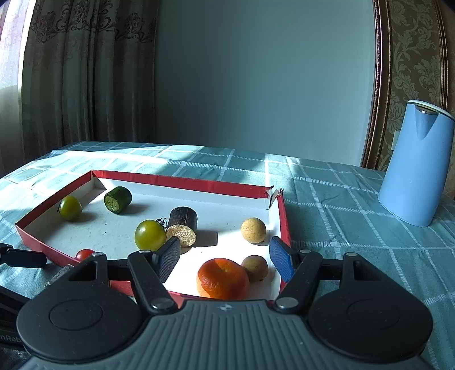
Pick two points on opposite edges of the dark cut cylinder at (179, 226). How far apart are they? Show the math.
True size ≈ 3.1 cm
Endpoints: (167, 226), (196, 227)
Size in the image = sqrt((196 - 167)^2 + (227 - 226)^2) = 29 px
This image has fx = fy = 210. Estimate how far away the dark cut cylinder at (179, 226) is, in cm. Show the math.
Depth = focal length * true size / size in the image = 210 * 3.1 / 29 = 22.4 cm
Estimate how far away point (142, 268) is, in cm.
7.7
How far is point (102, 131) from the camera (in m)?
0.941
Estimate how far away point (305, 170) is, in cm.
49.2
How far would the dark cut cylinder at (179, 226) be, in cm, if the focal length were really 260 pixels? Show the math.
Depth = focal length * true size / size in the image = 260 * 3.1 / 29 = 27.8 cm
